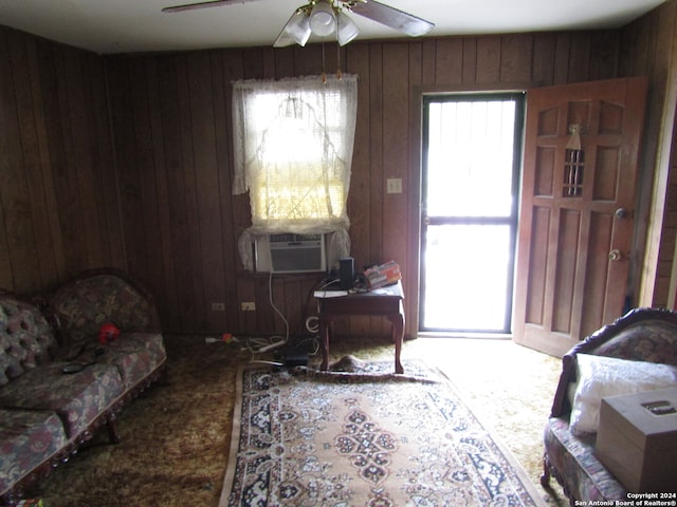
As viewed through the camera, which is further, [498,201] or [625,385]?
[498,201]

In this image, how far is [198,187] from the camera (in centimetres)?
360

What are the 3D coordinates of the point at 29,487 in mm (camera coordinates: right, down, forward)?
(-1369, 1037, 1963)

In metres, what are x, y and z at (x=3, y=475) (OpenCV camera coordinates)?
(-1.29, 0.86, 1.72)

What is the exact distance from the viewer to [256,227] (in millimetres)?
3506

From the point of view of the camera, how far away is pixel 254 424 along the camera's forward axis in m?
2.49

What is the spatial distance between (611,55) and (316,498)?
340 cm

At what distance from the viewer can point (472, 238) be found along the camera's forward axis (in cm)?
439

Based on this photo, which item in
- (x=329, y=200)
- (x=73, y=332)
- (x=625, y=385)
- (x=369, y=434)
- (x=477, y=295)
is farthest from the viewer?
(x=477, y=295)

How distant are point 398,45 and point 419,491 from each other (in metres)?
2.88

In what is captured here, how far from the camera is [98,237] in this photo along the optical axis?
3.47 m

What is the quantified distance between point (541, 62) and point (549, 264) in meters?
1.45

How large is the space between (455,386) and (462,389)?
0.05m

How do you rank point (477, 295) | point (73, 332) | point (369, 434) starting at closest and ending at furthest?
point (369, 434) < point (73, 332) < point (477, 295)

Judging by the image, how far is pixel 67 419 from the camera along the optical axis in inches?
80.1

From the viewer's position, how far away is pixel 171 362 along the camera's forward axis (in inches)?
130

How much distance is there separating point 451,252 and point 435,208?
3.47 feet

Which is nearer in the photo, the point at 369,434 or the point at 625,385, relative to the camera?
the point at 625,385

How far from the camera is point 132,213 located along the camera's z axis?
3.70m

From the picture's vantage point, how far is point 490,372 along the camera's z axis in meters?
3.09

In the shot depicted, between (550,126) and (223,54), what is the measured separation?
246 cm

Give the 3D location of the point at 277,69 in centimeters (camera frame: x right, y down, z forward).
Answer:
(-46, -140, 335)

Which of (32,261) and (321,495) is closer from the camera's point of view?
(321,495)
